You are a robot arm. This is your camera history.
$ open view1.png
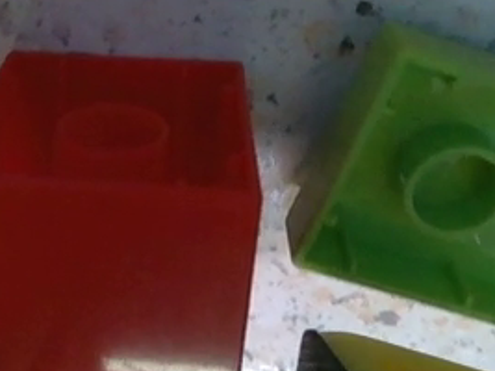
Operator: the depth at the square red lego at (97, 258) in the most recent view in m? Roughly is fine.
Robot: The camera is 0.07 meters from the square red lego at (97, 258) in the most recent view.
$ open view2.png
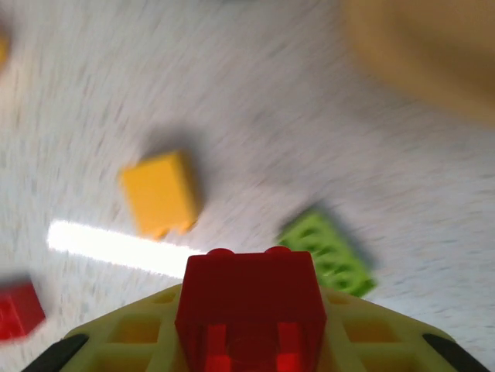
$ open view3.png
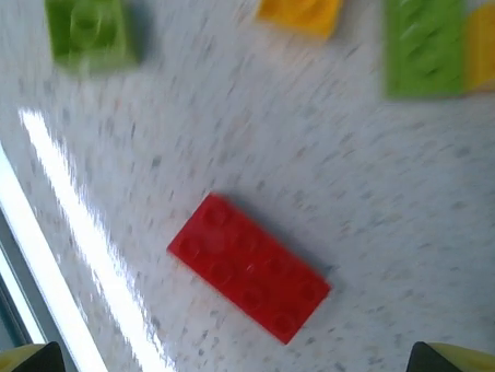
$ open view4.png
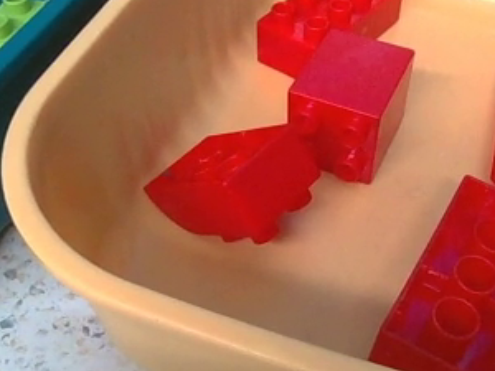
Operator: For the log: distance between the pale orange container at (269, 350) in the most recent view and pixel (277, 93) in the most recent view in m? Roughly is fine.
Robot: Roughly 0.15 meters in a straight line.
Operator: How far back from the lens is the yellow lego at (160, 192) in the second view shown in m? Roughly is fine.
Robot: Its depth is about 0.16 meters.
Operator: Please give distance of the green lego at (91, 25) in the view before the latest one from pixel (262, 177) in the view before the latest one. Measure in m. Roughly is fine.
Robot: 0.10 meters or so.
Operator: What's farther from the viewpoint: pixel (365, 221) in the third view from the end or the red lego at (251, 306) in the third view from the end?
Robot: Pixel (365, 221) in the third view from the end, I'd say.
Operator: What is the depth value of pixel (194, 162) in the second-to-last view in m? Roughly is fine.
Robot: Maybe 0.20 meters.
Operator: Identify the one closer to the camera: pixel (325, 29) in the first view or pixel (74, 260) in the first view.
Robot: Pixel (74, 260) in the first view is closer to the camera.
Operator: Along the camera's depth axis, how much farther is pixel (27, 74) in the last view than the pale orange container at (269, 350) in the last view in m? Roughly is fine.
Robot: Roughly 0.06 meters farther from the camera.
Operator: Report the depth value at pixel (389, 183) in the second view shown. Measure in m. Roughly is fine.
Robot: Estimated at 0.19 meters.
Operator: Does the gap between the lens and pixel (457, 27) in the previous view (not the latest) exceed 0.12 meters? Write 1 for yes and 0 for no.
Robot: 1
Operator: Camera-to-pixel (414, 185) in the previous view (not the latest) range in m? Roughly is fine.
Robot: It's 0.19 meters away.
